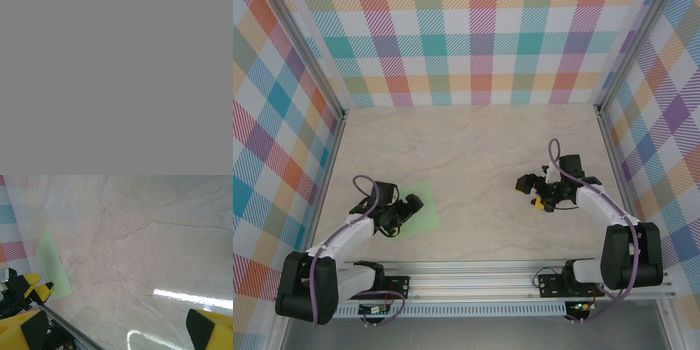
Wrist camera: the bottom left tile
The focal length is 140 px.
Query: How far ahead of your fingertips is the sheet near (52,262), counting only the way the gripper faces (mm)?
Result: 316 mm.
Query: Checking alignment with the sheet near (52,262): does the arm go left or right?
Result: Left.
